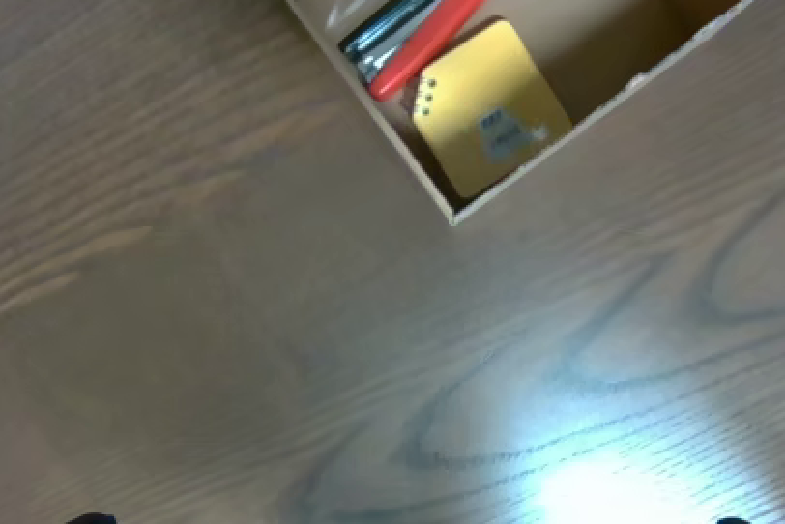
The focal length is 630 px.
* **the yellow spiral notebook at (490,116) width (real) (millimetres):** 79
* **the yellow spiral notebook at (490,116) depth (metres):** 0.382
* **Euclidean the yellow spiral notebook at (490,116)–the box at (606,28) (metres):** 0.089
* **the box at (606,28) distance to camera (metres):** 0.380
